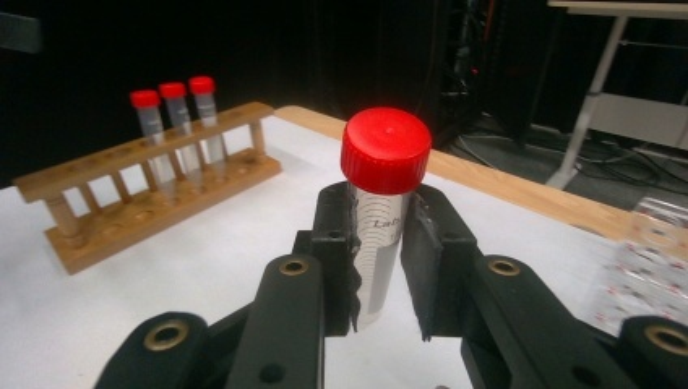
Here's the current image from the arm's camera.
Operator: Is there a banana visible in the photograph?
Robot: No, there is no banana visible in the photograph.
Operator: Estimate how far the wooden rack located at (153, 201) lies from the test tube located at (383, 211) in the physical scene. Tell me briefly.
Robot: About 36.4 centimeters apart.
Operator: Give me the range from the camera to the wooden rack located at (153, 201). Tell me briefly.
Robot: Estimated at 37.5 centimeters.
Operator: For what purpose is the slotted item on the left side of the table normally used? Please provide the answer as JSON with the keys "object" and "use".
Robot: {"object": "wooden rack", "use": "holding tubes upright"}
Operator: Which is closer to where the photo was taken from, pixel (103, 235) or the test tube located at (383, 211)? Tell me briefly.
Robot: The test tube located at (383, 211), it seems.
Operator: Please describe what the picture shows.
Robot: A black gripper holds a clear tube with a red cap above a white-covered table, with three similar tubes standing in a wooden rack on the left and a clear plastic item at the right edge.
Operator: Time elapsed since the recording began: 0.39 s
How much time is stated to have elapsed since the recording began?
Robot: 0.39 s
